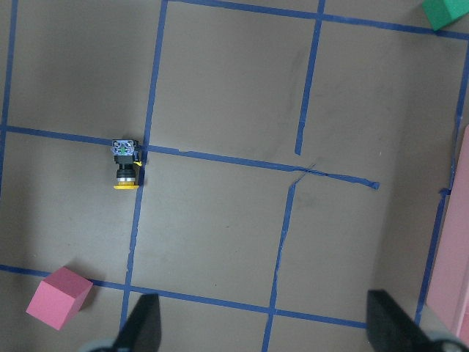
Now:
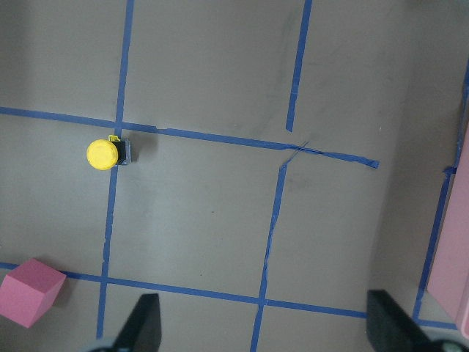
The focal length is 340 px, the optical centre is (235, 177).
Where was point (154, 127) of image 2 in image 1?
[176, 149]
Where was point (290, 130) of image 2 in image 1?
[299, 153]
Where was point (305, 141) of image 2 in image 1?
[312, 163]
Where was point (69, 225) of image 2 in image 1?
[98, 237]
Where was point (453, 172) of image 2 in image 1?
[448, 194]
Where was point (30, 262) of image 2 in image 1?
[61, 270]
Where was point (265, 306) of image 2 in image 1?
[275, 316]
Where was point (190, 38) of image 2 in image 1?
[210, 72]
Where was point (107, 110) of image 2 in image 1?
[135, 134]
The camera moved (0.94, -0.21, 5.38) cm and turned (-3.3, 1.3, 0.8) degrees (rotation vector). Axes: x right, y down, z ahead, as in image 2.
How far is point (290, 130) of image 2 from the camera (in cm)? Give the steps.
Match in image 1: (299, 153)
Lens distortion: small
Corrected for the turn = (299, 153) rotated by (3.3, -1.3, -0.8) degrees = (291, 133)
Shift in y = 133 - 130 = 3 px, too small to triangulate
Estimated depth ≈ 48.5 cm
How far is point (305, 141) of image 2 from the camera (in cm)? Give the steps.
Match in image 1: (312, 163)
Lens distortion: small
Corrected for the turn = (312, 163) rotated by (3.3, -1.3, -0.8) degrees = (304, 142)
Shift in x = 304 - 305 = -1 px, too small to triangulate
Estimated depth ≈ 48.7 cm
